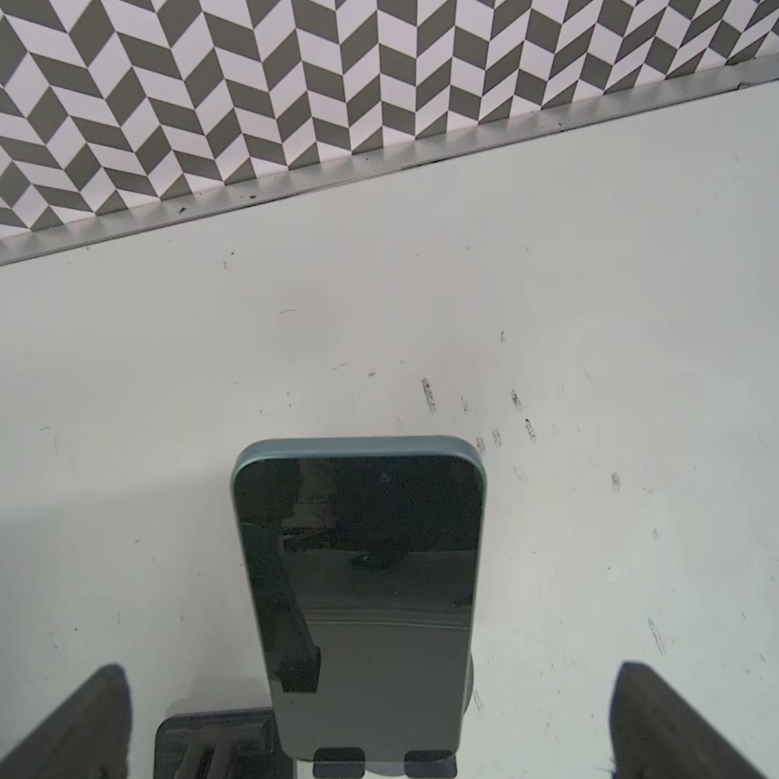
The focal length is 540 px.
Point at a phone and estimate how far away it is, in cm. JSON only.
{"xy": [360, 513], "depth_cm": 15.1}
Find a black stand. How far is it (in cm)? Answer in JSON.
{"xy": [224, 774], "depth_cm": 25.4}
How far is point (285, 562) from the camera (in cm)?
16.0
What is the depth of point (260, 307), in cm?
36.8
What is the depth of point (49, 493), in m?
0.334
